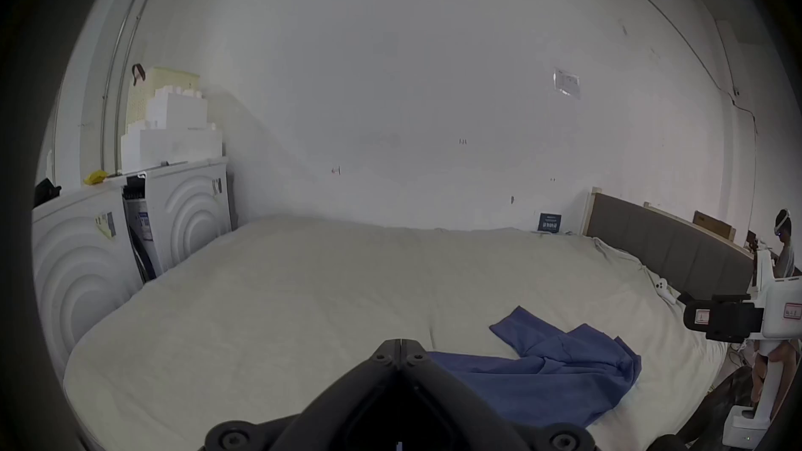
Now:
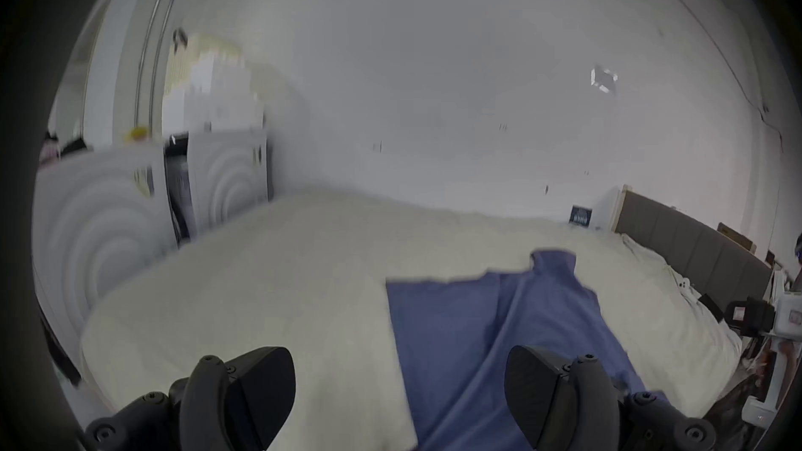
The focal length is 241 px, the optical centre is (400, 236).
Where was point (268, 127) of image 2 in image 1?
[227, 156]
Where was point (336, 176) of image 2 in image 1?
[297, 202]
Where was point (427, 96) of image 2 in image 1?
[384, 115]
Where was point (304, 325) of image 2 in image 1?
[255, 368]
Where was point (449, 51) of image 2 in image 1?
[405, 66]
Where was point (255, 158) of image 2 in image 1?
[215, 188]
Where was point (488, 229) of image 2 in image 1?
[450, 248]
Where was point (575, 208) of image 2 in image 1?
[543, 215]
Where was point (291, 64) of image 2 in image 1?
[248, 89]
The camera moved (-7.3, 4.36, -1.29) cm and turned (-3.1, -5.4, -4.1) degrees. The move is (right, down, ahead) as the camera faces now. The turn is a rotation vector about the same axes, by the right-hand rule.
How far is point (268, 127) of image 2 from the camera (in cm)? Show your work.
Match in image 1: (227, 156)
Lens distortion: too large to triangulate
Depth by eye ≈ 118.6 cm
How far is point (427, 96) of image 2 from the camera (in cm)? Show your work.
Match in image 1: (384, 115)
Lens distortion: too large to triangulate
Depth by eye ≈ 109.7 cm
